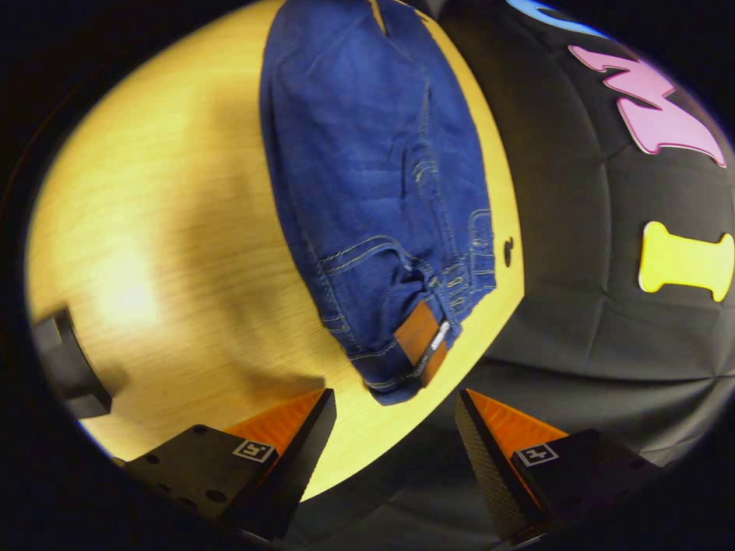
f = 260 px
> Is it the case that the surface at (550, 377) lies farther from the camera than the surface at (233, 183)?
Yes.
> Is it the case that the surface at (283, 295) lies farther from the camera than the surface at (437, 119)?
No.
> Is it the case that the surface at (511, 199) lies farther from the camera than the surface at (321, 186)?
Yes.
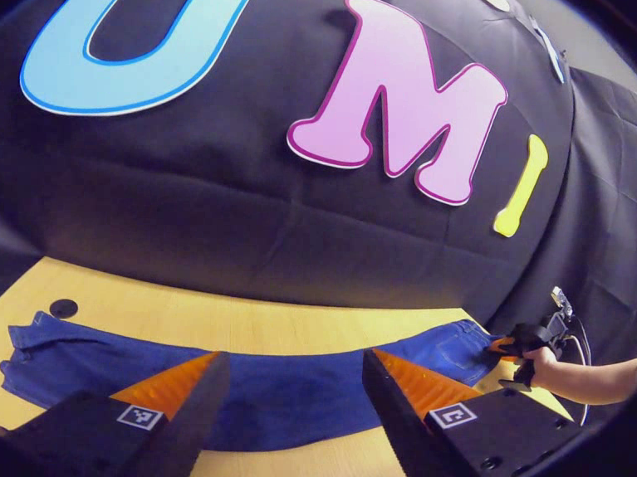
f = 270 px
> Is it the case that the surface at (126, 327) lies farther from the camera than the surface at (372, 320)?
No.
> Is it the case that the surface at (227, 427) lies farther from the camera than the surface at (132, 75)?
Yes.
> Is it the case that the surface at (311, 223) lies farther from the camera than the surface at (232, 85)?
Yes.
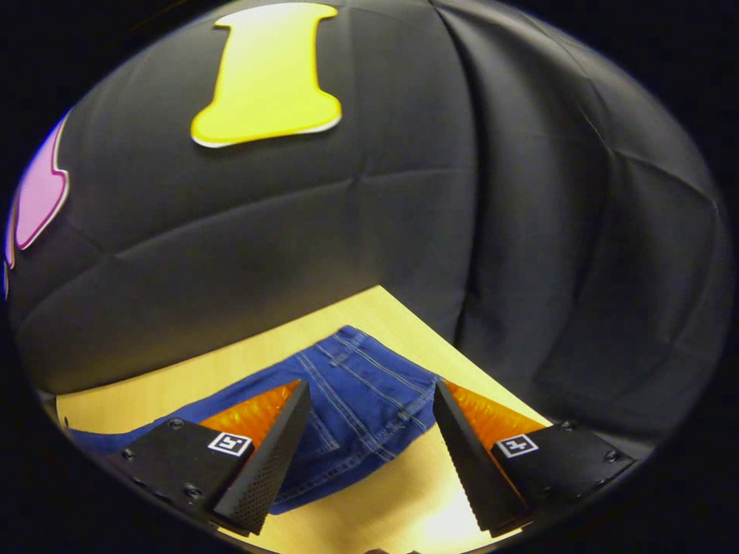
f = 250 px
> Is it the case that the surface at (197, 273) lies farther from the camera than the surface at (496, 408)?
Yes.
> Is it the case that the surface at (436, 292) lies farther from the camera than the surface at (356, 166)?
Yes.
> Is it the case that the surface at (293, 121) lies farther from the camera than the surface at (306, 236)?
No.
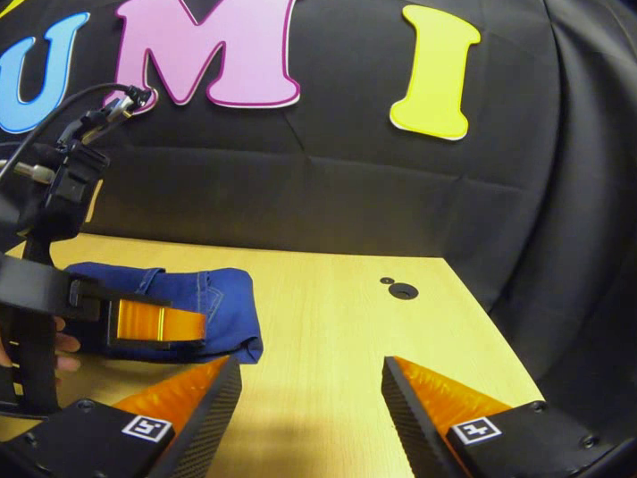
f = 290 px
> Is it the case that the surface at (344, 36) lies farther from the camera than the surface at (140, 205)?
No.
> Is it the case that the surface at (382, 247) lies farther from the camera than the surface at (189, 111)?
Yes.
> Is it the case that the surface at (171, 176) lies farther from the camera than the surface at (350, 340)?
Yes.
